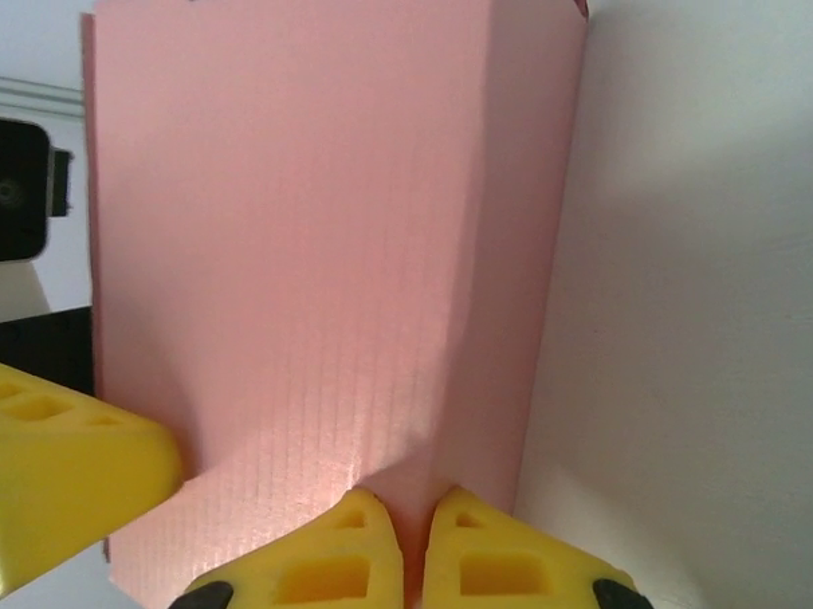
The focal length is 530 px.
**Question:** How far to the side of the end effector does the box located at [311, 242] lie? Measure in centimetres.
**Answer:** Maybe 1.8 cm to the left.

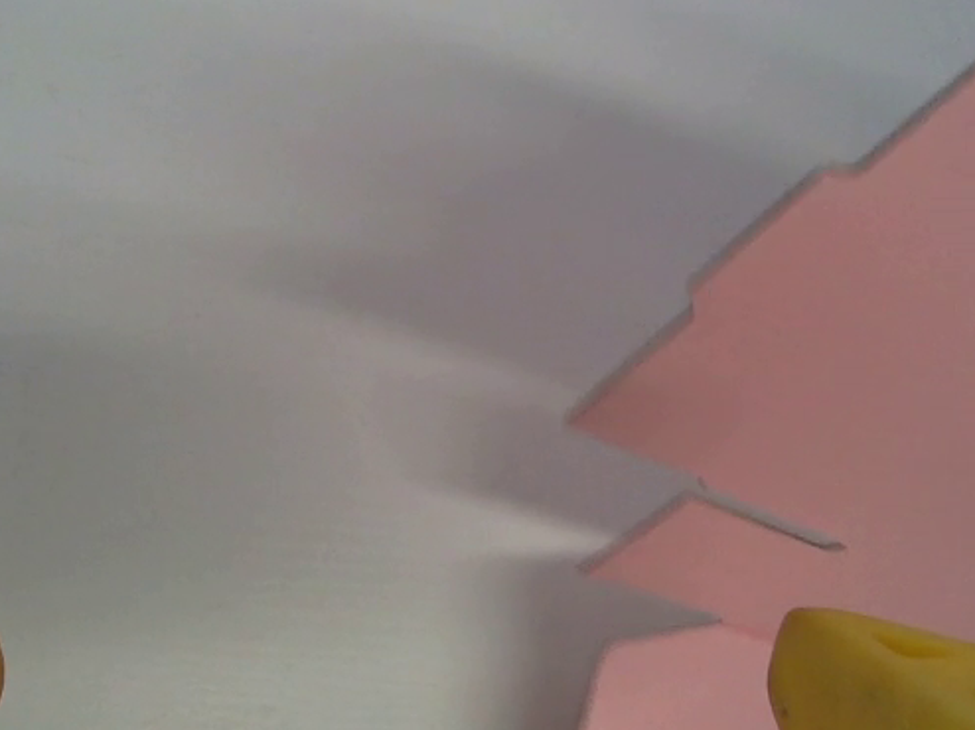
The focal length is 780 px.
**Question:** How far to the side of the end effector does the pink card located at [867, 379] lie? Measure in centimetres.
**Answer:** Maybe 7.8 cm to the right.

